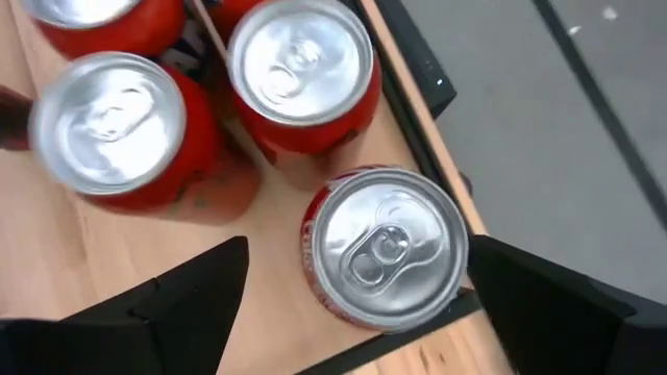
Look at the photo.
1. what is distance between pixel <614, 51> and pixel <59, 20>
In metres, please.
1.77 m.
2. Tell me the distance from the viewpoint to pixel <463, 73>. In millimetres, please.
1305 mm.
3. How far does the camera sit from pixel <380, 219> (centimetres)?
12 cm.
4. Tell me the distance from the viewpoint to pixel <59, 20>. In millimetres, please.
137 mm.
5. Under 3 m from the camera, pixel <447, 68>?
Yes.
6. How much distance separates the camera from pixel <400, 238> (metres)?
0.12 m.
